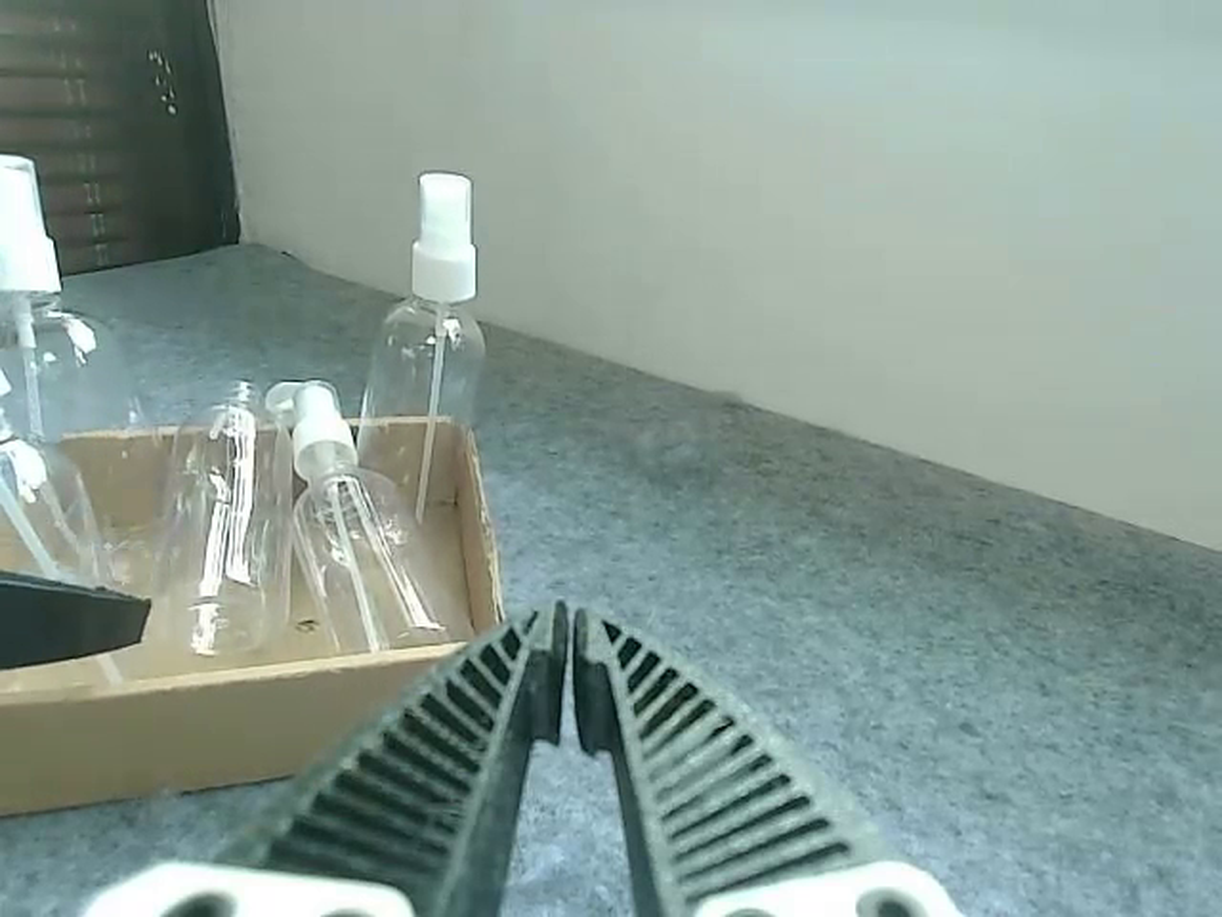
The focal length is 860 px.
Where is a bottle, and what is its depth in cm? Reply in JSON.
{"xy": [426, 363], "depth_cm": 32.9}
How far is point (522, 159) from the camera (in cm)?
52.3
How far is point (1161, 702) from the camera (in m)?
0.300
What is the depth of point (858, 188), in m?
0.421
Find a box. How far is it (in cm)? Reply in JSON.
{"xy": [201, 725], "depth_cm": 23.0}
